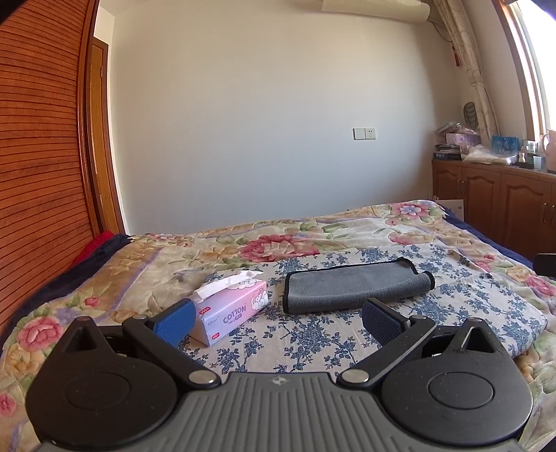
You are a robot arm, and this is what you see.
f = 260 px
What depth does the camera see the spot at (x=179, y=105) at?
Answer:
about 1.57 m
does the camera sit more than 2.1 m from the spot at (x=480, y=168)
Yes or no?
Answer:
no
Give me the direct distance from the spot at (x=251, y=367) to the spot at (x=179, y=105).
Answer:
about 1.83 m
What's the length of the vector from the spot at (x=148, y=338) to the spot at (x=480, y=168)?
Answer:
about 1.75 m
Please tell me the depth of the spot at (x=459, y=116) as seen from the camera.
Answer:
about 1.61 m
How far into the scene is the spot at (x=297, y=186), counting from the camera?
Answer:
about 1.80 m
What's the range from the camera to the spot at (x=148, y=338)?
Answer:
about 0.08 m
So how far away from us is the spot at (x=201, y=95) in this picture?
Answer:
about 1.56 m
